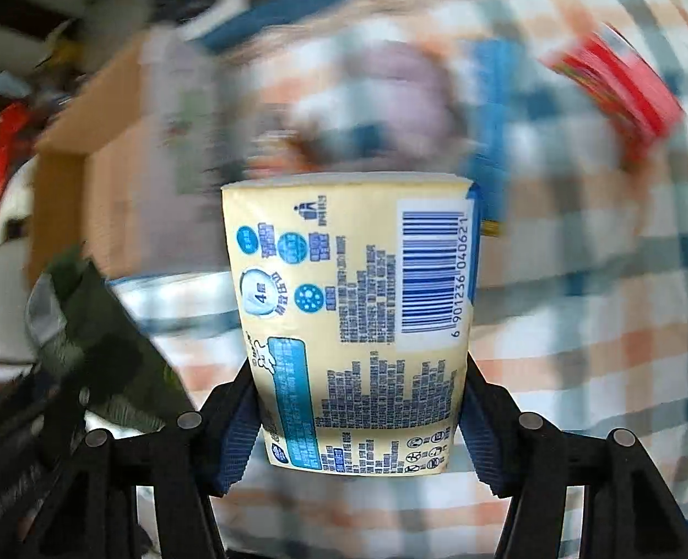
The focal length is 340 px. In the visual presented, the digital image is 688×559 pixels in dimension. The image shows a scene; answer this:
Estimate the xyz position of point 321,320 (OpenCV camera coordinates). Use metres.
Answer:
(-0.005, 0.009, 0.077)

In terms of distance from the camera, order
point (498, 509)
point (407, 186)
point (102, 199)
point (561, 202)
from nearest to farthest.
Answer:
point (407, 186) → point (561, 202) → point (498, 509) → point (102, 199)

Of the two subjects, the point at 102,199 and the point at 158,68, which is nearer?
the point at 158,68

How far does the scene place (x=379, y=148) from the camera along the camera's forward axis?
23.7 centimetres

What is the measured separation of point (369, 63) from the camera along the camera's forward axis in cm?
23.6

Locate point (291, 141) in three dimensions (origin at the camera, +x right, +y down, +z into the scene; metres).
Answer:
(-0.044, -0.112, 0.259)

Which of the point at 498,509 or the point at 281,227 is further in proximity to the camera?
the point at 498,509

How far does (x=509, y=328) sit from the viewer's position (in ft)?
0.68

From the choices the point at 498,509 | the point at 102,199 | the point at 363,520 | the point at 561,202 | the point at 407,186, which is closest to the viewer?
the point at 407,186

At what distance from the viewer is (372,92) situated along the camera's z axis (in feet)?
0.78

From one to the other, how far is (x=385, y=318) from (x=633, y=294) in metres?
0.22

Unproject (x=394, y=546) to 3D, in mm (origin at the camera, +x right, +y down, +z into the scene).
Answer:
(42, 247, 239)

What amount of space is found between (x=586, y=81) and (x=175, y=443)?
0.975 ft

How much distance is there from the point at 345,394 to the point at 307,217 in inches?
1.76

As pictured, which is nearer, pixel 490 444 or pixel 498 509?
pixel 490 444

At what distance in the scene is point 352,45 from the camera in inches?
9.48

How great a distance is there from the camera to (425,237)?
0.07m

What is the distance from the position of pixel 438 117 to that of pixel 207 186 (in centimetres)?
20.2

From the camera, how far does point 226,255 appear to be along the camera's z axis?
0.954 feet

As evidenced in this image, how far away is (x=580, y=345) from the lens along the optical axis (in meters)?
0.19

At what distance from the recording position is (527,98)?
190mm

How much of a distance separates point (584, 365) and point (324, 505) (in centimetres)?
24.7
